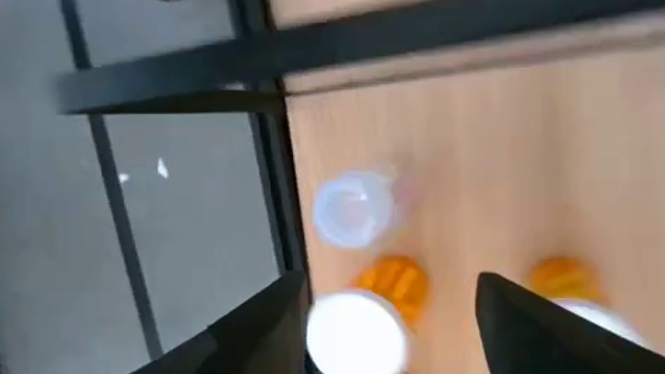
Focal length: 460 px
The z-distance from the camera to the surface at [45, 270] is 1749 mm.
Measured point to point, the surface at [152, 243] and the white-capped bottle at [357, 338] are 1452 mm apart.
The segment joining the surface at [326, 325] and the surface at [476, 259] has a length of 85 mm.
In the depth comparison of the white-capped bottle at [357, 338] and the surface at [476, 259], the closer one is the white-capped bottle at [357, 338].
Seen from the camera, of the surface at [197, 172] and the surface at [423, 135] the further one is the surface at [197, 172].
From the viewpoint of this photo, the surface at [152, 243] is 1501 mm away.
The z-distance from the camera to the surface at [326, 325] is 186 mm.
